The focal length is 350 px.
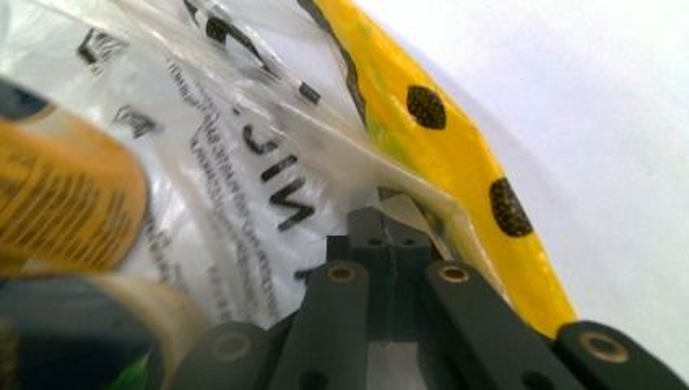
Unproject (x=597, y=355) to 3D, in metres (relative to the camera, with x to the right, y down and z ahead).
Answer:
(0.038, 0.024, 0.053)

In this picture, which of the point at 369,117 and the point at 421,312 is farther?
the point at 369,117

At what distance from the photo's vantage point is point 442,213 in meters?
0.10

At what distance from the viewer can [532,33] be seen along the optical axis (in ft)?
0.45

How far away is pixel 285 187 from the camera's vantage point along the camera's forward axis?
0.350 feet

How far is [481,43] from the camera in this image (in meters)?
0.14

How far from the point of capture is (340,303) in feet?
0.21

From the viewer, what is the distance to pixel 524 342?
0.174 feet

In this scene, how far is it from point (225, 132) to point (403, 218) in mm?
65

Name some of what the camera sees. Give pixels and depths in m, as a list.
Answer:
- yellow strip [455,155]: 0.094 m

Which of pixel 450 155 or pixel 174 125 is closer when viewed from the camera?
pixel 450 155

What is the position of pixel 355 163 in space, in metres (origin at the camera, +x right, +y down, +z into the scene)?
(0.003, -0.009, 0.103)

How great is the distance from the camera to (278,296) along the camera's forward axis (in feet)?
0.32

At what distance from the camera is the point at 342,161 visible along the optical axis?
10.5 cm

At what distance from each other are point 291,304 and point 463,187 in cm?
5.6

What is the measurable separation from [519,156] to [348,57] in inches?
2.62

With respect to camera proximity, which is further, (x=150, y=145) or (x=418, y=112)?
(x=150, y=145)

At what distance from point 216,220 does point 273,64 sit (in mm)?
59
